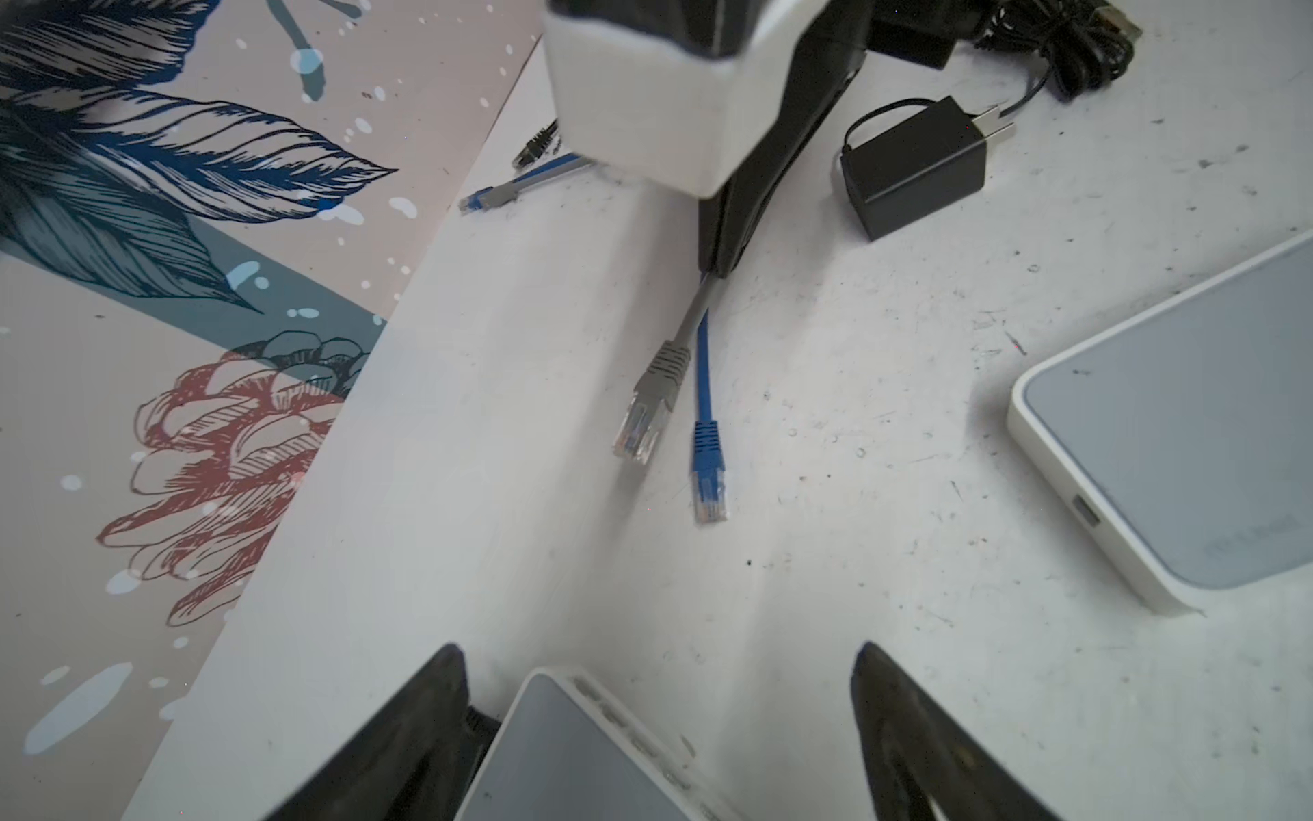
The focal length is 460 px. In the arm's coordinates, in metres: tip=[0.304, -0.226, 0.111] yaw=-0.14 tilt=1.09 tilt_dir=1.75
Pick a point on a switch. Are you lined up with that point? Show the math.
Switch: at (568, 752)
Where the gripper would land if it went straight down: (790, 678)
Gap right in the image ~ -0.078 m
Gap up in the image ~ -0.021 m
Image right, in the arm's axes = (cos(yaw), sin(yaw)) = (cos(-0.14), sin(-0.14)) = (0.990, -0.140)
Image up, in the arm's axes = (-sin(yaw), cos(yaw)) = (0.140, 0.990)
Move = gap right * image right + gap up * image up = -0.078 * (0.990, -0.140) + (-0.021) * (0.140, 0.990) = (-0.080, -0.010) m
New position = tip + move = (0.304, -0.226) + (-0.080, -0.010) = (0.224, -0.236) m
Length of the move = sqrt((-0.080)**2 + (-0.010)**2) = 0.081 m
Lined up (within 0.02 m)? 0.081 >= 0.02, so no
